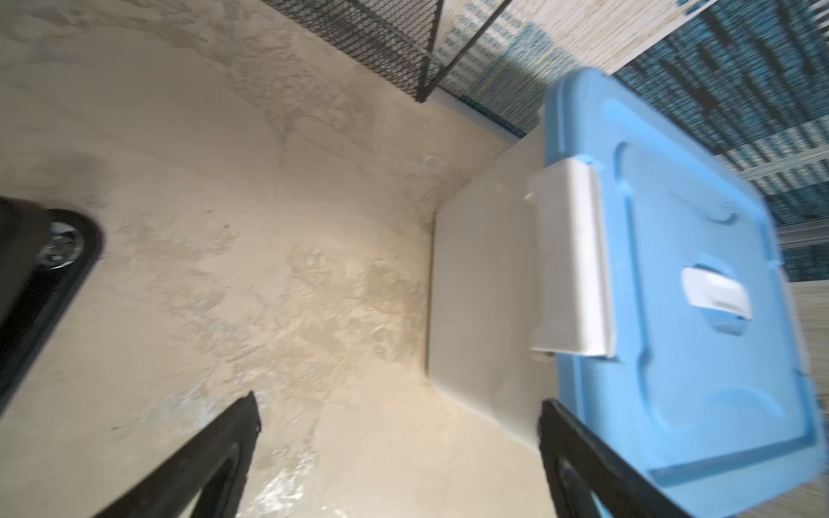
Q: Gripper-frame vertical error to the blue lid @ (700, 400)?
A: down by 2.3 inches
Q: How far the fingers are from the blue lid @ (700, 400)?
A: 7.6 inches
